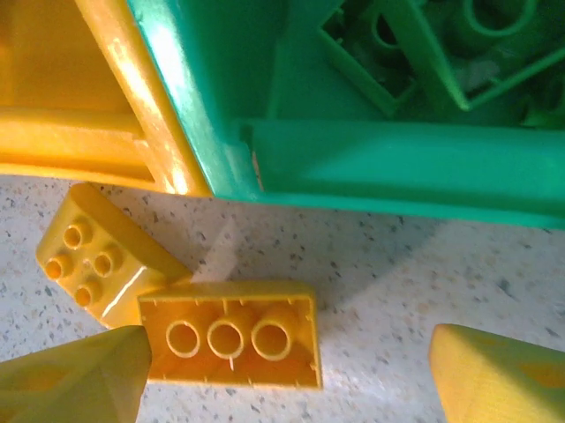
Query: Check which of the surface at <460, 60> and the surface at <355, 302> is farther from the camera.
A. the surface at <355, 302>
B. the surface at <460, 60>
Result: A
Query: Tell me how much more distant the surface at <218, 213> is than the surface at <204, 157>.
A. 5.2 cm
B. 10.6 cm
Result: A
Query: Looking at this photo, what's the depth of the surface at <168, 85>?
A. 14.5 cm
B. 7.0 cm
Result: B
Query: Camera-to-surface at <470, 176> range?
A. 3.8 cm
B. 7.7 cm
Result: B
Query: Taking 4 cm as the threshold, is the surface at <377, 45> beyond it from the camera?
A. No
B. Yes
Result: B
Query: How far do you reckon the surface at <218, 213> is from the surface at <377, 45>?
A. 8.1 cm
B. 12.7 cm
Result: A
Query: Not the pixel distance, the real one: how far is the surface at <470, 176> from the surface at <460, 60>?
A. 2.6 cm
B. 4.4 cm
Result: A
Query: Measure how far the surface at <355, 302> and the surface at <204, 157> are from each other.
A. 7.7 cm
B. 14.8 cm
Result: A
